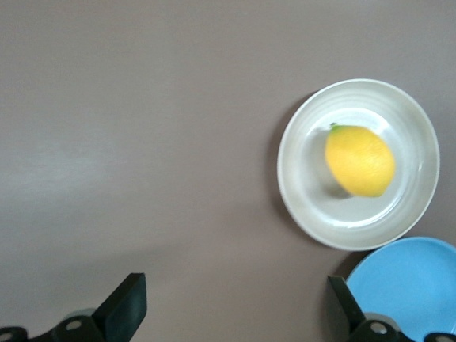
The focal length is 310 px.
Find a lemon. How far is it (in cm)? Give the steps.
Pixel: (359, 159)
Edges: (325, 157), (395, 165)
Span in the image = √((395 − 325)² + (165 − 157)²) = 70 px
Real span ≈ 7.0 cm
Depth = focal length × real span ÷ span in the image = 310 × 7.0 ÷ 70 = 31.0 cm
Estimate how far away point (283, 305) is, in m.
0.375
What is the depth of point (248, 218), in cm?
36.3
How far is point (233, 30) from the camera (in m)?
0.347
